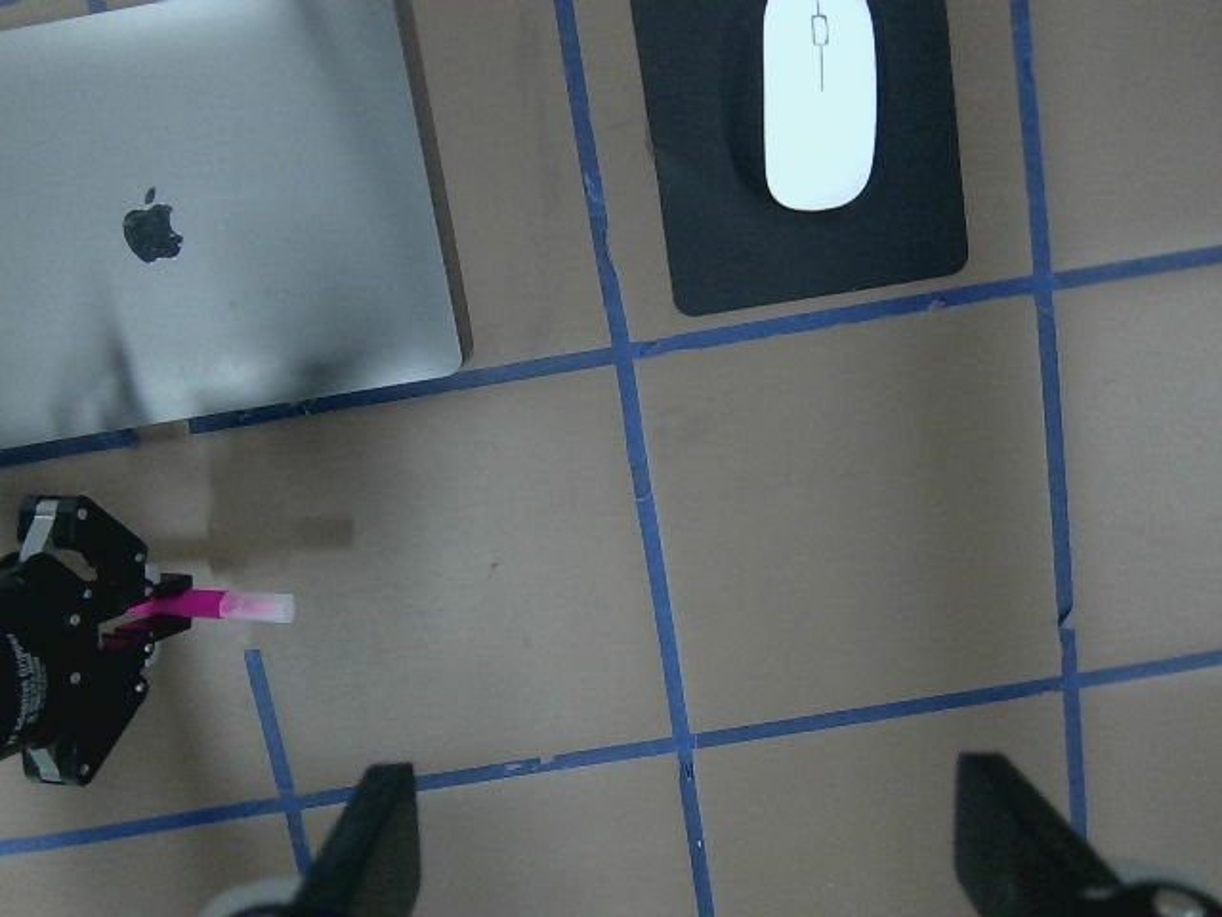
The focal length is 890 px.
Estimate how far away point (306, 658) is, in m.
0.524
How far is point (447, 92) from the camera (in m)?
0.464
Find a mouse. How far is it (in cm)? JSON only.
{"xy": [821, 62], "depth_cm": 44.5}
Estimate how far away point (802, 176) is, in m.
0.460
